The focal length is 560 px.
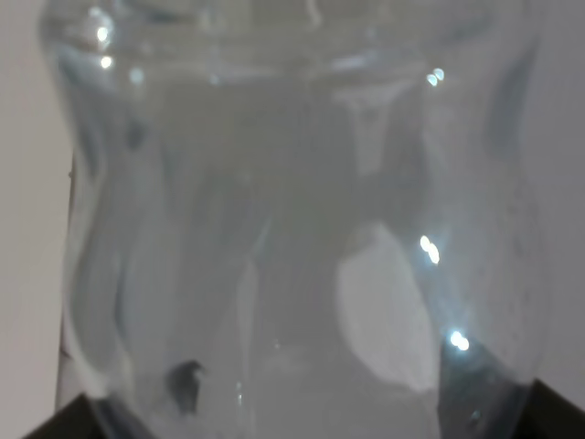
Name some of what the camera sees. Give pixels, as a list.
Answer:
- clear bottle (292, 230)

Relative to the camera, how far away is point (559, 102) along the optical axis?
0.831ft
